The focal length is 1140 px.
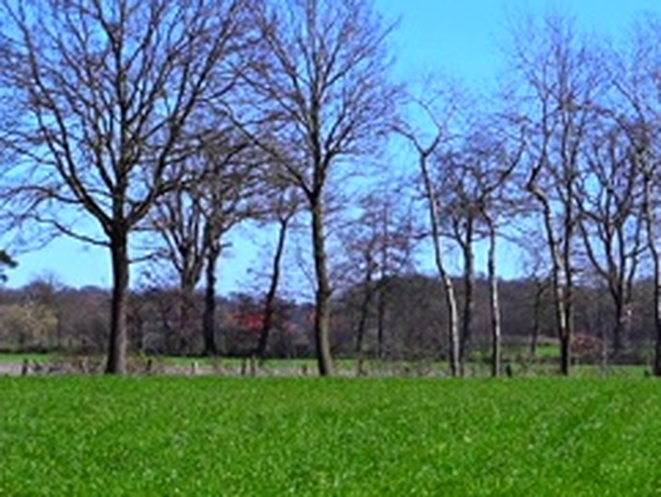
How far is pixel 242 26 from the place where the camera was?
50173 mm

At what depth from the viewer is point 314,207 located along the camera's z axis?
5351cm

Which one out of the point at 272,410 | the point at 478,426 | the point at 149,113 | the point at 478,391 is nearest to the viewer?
the point at 478,426

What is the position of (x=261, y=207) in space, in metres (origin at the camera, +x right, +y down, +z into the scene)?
(-3.38, -2.04, 59.46)

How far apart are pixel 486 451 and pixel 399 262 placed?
192 ft

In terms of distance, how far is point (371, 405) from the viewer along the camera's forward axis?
30879 millimetres

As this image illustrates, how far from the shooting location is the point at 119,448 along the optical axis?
19895mm

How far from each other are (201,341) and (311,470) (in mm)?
63168

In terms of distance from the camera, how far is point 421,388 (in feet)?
128

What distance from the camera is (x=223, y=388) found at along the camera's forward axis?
1476 inches

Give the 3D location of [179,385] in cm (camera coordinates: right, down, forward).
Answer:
(-493, 458, 3861)

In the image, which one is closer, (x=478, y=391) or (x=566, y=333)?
(x=478, y=391)

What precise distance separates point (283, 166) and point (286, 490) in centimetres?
3624

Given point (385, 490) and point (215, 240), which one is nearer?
point (385, 490)

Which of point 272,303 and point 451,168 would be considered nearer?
point 451,168

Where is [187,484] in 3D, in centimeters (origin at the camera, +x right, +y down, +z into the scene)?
(-192, 322, 1576)

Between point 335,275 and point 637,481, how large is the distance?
63394 mm

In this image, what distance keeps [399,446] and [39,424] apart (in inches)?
308

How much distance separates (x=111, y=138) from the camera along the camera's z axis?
48.2m

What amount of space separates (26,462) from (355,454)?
17.2 feet

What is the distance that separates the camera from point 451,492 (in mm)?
15132

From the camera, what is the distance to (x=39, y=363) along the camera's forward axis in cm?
5874

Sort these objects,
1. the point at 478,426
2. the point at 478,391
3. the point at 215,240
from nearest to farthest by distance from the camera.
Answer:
the point at 478,426
the point at 478,391
the point at 215,240
